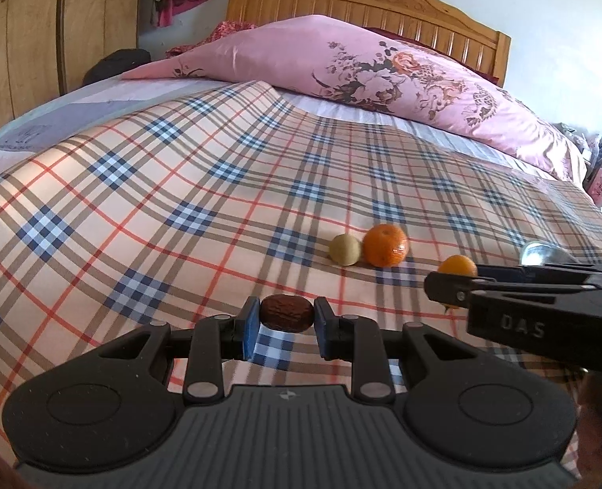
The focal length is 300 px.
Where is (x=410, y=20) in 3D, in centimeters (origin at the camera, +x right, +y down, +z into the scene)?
(73.6, -145.5, 141.4)

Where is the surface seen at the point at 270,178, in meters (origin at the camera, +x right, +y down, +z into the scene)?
(-0.037, -0.081, 0.353)

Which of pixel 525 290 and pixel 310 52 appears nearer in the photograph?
pixel 525 290

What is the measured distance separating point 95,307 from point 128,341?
0.131m

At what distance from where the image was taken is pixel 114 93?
62.8 centimetres

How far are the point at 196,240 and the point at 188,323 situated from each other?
0.085 m

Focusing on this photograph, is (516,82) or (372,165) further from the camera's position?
(516,82)

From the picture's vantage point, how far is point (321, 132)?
532mm

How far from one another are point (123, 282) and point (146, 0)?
8.092 ft

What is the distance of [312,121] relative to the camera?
0.576 metres

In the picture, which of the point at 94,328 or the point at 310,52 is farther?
the point at 310,52

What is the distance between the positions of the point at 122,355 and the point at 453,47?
222.1 cm

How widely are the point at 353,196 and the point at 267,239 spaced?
136 millimetres

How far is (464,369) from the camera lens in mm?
63

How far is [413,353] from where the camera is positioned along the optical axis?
8.1 cm

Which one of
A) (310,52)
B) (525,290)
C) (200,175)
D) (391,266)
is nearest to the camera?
(525,290)

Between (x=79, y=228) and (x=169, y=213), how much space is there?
91 mm

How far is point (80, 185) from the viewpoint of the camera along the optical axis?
211 millimetres

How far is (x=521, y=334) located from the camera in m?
0.086

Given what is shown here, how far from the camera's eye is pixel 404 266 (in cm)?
27.2

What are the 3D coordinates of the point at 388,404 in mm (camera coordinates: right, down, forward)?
(20, 36, 58)

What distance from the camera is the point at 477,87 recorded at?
0.744 m

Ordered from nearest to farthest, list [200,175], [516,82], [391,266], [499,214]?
[391,266], [200,175], [499,214], [516,82]
